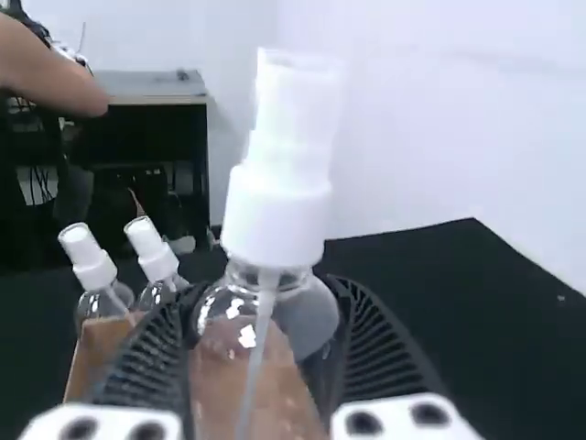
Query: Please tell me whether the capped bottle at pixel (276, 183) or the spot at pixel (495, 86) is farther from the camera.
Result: the spot at pixel (495, 86)
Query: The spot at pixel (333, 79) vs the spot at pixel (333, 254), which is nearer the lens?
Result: the spot at pixel (333, 79)
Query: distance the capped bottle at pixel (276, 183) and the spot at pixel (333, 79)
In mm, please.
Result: 25 millimeters
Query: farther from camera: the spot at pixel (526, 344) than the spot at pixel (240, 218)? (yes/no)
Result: yes
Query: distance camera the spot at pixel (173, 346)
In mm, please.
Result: 98 millimeters
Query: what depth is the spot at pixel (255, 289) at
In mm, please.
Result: 102 millimeters
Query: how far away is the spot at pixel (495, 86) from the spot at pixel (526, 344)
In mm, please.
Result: 378 millimeters
